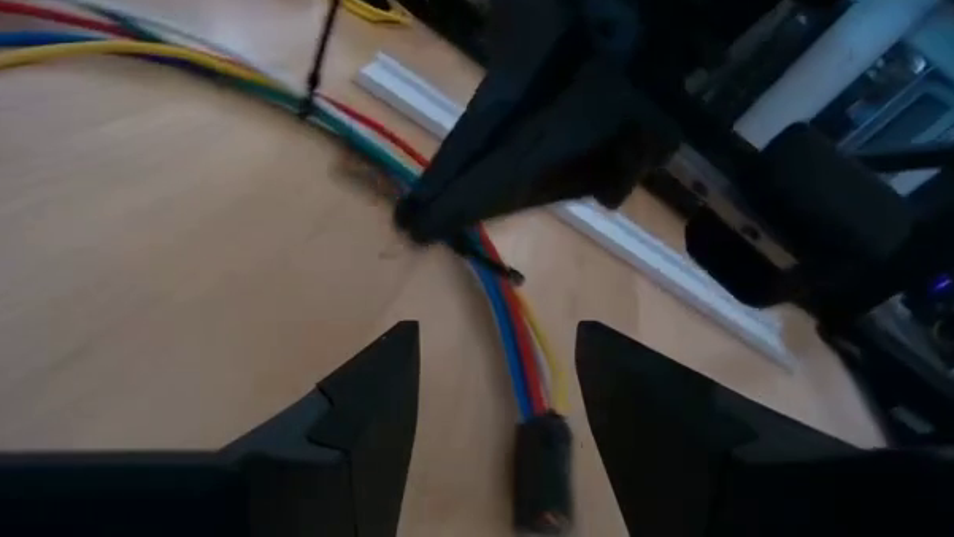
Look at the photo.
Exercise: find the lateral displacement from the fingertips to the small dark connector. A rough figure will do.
Right by 19 mm
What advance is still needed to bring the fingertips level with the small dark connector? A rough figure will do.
43 mm
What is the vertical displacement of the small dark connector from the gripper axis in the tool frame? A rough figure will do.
Down by 74 mm
